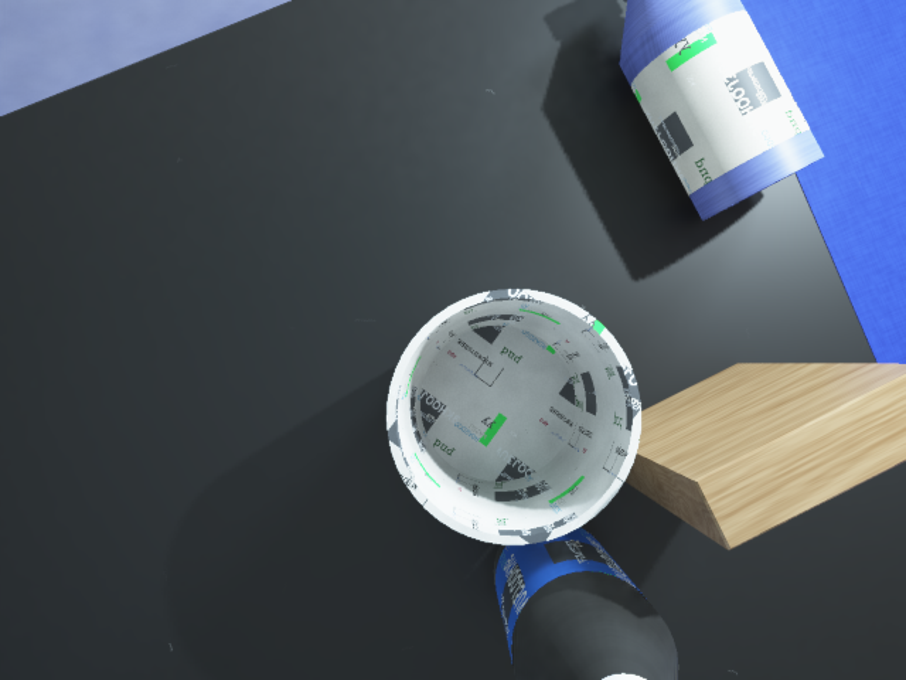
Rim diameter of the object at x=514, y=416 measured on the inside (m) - 0.098 meters
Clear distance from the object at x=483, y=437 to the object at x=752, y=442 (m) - 0.004 meters
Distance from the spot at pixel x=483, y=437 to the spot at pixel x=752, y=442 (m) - 0.162 meters
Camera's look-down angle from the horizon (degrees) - 88 degrees
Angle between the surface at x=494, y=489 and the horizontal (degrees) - 84 degrees
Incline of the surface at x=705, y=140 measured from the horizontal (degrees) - 49 degrees
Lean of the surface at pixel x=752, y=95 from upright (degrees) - 88 degrees
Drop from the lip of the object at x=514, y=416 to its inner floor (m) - 0.090 meters
